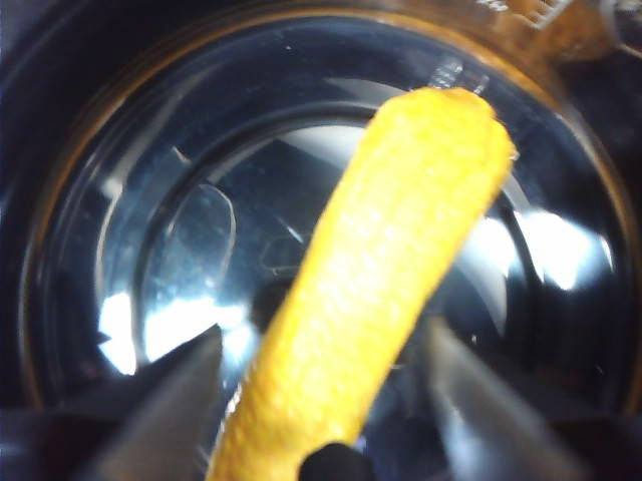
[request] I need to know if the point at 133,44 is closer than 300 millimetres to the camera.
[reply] Yes.
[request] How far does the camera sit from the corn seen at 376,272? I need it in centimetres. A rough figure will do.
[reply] The depth is 11 centimetres.
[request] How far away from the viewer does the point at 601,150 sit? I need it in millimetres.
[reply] That's 131 millimetres.
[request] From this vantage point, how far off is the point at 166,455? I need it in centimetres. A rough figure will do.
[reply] It's roughly 9 centimetres from the lens.
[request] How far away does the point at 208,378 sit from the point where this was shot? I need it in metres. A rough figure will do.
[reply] Close to 0.11 metres.
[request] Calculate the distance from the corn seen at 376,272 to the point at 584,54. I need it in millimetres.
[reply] Somewhere around 83 millimetres.
